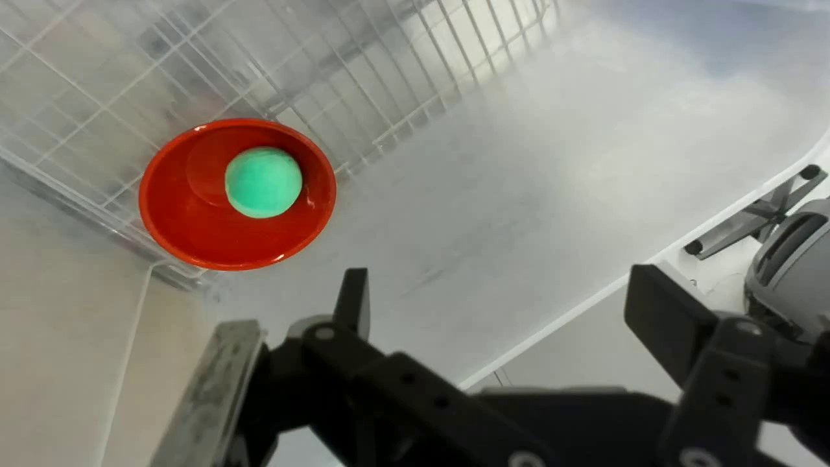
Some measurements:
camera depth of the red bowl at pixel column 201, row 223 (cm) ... 44
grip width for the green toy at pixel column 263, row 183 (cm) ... 6
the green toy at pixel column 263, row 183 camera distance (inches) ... 16
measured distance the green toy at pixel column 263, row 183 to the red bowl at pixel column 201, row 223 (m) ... 0.08
